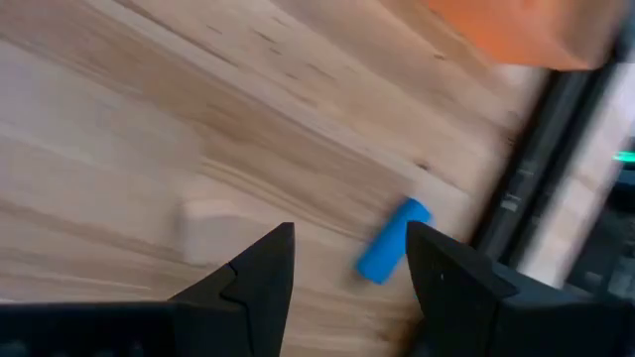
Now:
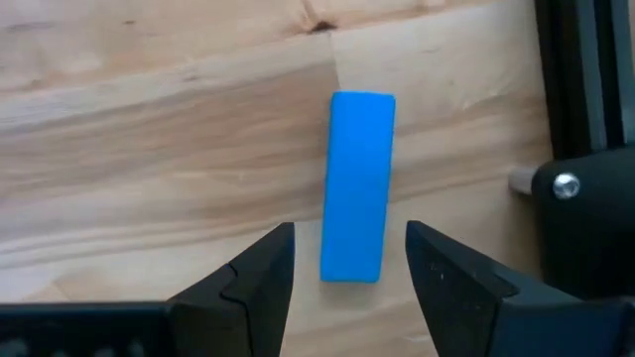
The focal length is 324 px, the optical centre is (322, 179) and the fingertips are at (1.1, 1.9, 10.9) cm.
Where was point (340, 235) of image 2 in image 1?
[379, 257]
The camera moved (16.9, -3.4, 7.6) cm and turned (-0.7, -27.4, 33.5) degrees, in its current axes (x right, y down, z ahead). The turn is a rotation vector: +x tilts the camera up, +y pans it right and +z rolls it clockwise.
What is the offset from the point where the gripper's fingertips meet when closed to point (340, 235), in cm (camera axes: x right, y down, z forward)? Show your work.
Match in image 1: (379, 257)
Lens distortion: small
With the camera's turn undone = (379, 257) rotated by (0.7, 27.4, -33.5) degrees = (606, 164)
Parallax in x = 606 - 340 = 266 px
Pixels from centre = 606 - 322 = 284 px
Depth = (focal length * move right - pixels from centre * move ahead) / parallax = (324 * 16.9 - 284 * 7.6) / 266 = (5475.6 - 2158.4) / 266 = 3317.2 / 266 = 12.5 cm
Right of the camera = (x - centre x) * depth / focal length = (340 - 322) * 12.5 / 324 = 0.7 cm
Down from the camera = (y - centre y) * depth / focal length = (235 - 179) * 12.5 / 324 = 2.2 cm
Offset = (right, down, depth) - fingertips = (0.7, 2.2, 12.5) - (1.1, 1.9, 10.9) = (-0.4, 0.3, 1.6) cm
Between the fingers? maybe
